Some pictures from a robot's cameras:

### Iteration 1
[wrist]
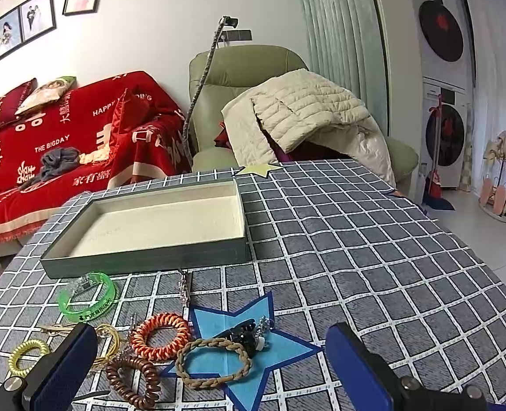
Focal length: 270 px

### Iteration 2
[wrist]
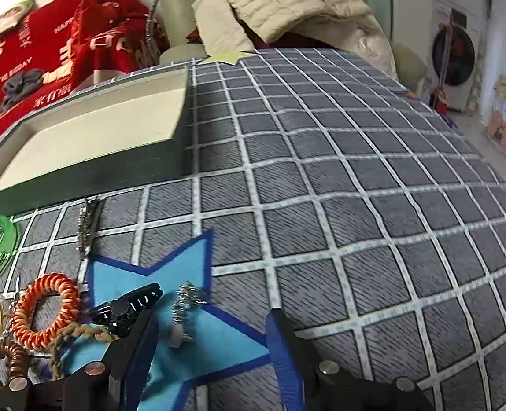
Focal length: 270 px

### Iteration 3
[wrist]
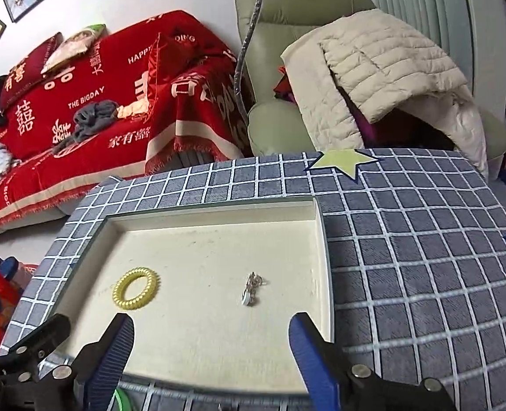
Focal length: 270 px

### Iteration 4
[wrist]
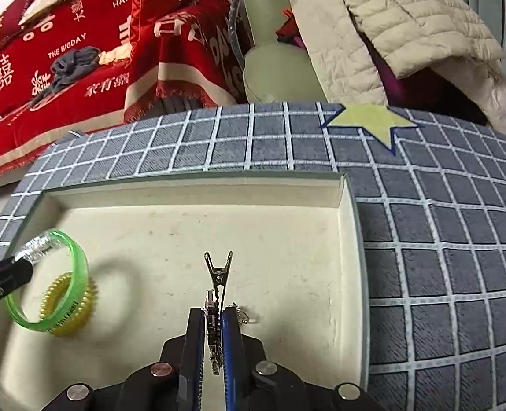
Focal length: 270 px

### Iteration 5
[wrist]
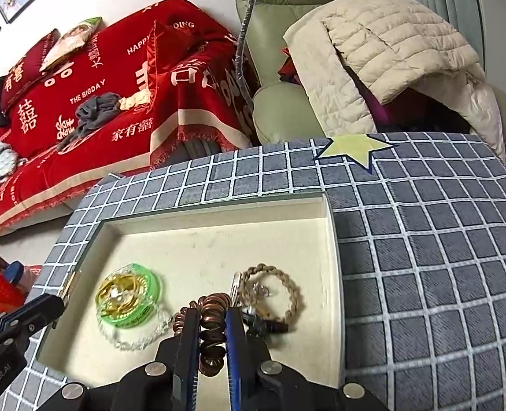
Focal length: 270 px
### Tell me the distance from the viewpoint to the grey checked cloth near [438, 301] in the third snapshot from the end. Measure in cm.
21.1 centimetres

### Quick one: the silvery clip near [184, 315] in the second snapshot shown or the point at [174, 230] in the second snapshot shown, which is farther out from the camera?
the point at [174, 230] in the second snapshot shown

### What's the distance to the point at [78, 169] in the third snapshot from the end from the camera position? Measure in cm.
104.9 centimetres

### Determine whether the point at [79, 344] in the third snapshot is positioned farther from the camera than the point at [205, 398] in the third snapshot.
yes

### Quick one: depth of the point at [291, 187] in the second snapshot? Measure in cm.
18.9 centimetres

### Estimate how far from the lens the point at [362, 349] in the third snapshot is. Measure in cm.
19.3 centimetres

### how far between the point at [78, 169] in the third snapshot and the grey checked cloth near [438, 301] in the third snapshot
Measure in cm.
131.4 centimetres

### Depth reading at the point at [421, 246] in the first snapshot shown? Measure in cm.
32.6 centimetres

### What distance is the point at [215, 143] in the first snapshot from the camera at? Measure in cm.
119.4 centimetres

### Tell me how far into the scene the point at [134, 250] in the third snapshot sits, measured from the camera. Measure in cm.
32.9 centimetres

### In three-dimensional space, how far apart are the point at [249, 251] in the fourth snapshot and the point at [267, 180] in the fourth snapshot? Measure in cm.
5.2 centimetres

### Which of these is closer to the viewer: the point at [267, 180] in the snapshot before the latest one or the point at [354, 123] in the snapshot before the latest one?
the point at [267, 180] in the snapshot before the latest one

